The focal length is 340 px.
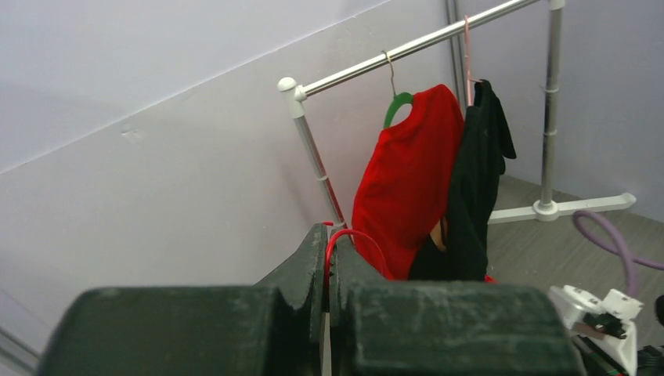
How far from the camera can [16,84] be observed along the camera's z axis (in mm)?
501

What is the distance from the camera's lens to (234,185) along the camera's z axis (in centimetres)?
74.2

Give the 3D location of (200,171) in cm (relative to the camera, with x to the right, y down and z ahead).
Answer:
(-26.8, -3.7, 69.3)

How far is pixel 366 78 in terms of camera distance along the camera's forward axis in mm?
855

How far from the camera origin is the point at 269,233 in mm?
831

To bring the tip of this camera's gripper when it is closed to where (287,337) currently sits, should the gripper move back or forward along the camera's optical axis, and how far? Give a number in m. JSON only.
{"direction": "back", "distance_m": 0.103}

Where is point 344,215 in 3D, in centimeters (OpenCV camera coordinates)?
(3.5, 6.9, 94.3)

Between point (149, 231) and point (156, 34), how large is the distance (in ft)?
1.208

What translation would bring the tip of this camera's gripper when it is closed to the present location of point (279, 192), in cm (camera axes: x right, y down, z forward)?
(-12.3, -1.3, 66.3)

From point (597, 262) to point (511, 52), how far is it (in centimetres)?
53.4

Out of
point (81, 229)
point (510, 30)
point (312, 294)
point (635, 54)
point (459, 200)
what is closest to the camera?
point (312, 294)

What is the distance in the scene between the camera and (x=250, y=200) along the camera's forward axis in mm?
776

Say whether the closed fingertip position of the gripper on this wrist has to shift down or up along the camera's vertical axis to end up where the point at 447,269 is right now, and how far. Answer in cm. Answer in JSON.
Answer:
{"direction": "down", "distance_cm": 15.9}

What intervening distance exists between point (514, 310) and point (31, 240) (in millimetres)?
757

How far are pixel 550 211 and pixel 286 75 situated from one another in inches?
28.43

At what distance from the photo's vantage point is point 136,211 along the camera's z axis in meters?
0.649

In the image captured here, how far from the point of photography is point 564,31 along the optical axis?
0.736 m

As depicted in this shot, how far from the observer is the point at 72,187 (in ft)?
1.900

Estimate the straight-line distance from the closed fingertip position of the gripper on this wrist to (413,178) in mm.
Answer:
541

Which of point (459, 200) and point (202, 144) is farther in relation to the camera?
point (202, 144)

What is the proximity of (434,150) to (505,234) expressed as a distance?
1.078 feet

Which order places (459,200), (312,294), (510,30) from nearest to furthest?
(312,294) → (459,200) → (510,30)

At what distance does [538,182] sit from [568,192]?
0.262 ft

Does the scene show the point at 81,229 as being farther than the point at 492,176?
No

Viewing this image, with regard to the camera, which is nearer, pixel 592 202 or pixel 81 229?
pixel 81 229

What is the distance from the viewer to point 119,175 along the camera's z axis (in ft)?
2.013

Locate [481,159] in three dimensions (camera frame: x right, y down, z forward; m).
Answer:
(0.318, -0.065, 0.714)
